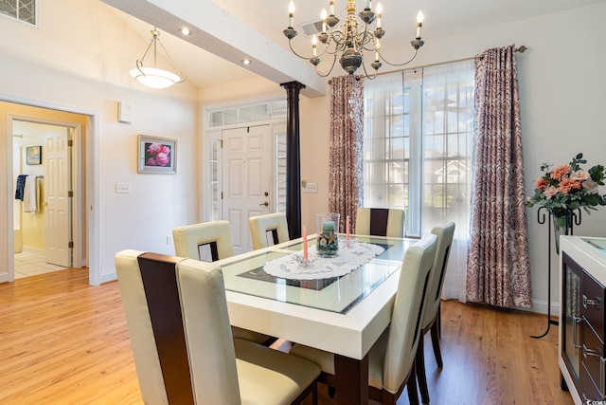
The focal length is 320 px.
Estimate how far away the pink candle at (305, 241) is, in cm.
162.3
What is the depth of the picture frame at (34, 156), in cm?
545.7
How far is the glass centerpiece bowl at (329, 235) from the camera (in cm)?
187.6
